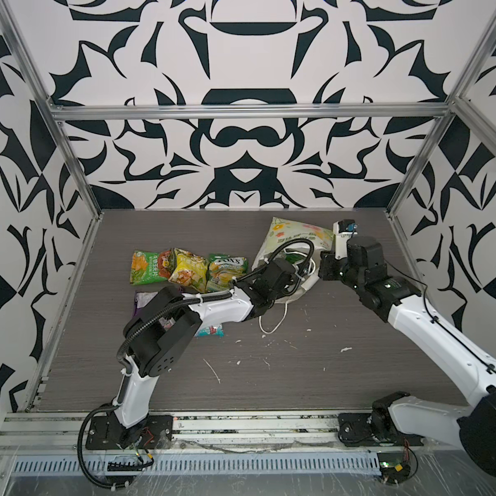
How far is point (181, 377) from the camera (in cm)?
84.6
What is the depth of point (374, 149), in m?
1.082
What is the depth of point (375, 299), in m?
0.579
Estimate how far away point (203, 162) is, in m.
1.118
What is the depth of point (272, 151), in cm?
108.6
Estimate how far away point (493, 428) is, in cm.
40.3
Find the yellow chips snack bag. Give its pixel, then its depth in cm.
(190, 270), 97.8 cm
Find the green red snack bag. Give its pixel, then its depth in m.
(148, 267), 1.024 m
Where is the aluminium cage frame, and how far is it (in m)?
(495, 143), 0.766 m
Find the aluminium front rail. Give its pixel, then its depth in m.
(436, 432), 0.536 m
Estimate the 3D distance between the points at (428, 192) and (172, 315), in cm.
97.8
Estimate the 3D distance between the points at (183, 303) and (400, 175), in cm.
100.1
